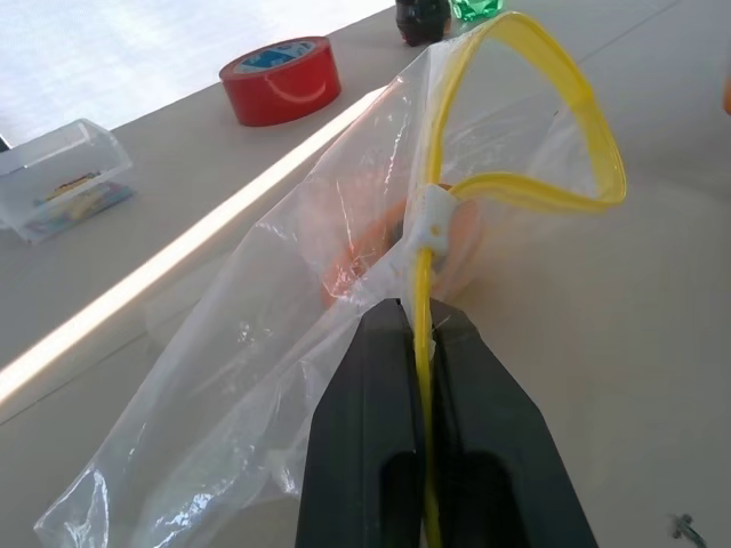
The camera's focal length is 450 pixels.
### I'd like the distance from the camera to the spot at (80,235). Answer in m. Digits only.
0.373

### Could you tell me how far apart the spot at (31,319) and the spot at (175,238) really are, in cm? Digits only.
10.4

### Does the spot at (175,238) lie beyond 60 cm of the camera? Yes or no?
no

